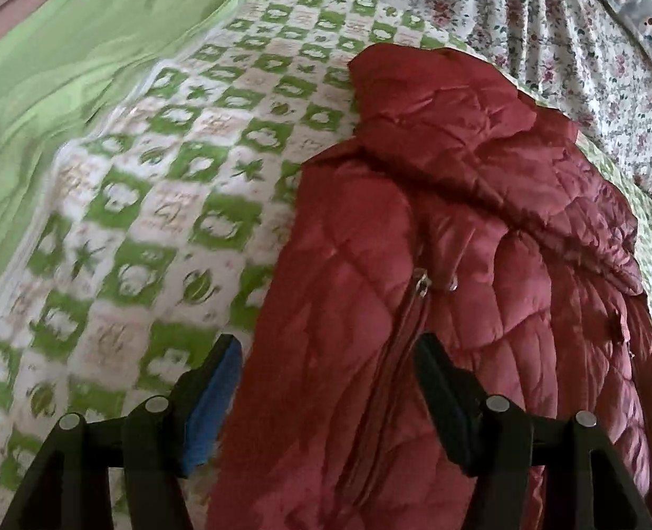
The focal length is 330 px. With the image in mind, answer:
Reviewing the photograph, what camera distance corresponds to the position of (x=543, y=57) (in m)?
0.392

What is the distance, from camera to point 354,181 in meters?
0.222

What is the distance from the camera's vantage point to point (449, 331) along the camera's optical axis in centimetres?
18.7

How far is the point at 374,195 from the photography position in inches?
8.64

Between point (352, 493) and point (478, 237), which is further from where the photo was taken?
point (478, 237)

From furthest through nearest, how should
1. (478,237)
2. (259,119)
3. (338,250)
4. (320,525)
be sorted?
(259,119) > (478,237) > (338,250) > (320,525)

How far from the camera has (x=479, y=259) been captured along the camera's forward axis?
0.717ft

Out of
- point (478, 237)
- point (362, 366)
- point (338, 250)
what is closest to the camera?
point (362, 366)

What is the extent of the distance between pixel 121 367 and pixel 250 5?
1.621 feet

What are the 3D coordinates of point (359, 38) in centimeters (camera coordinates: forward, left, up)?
(39.3, -4.9, 33.2)

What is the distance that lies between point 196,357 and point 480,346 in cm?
17.3

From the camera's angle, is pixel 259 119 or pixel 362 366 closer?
pixel 362 366

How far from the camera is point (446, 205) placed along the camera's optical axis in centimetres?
22.9

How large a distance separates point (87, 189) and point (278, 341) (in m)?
0.170

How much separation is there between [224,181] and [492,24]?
50.2cm

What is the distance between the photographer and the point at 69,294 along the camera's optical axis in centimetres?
15.5

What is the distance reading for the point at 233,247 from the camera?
203 millimetres

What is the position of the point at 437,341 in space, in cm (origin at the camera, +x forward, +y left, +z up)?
(10.3, -3.8, -2.6)

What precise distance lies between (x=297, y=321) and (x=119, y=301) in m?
0.109

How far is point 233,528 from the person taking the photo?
8.9 centimetres

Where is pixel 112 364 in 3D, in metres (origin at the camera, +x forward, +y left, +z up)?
(0.147, 0.119, -0.056)

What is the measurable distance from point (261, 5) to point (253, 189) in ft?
1.194
